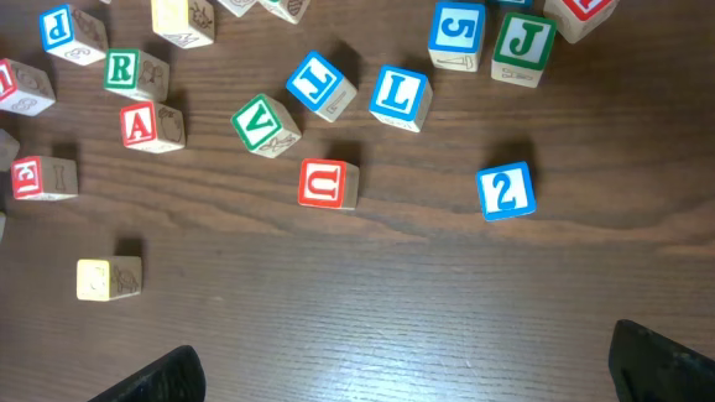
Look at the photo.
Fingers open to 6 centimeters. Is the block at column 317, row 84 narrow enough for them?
yes
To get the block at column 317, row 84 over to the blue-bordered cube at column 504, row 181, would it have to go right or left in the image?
right
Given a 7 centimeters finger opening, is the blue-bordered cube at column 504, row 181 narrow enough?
yes
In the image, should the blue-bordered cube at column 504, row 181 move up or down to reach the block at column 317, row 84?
up
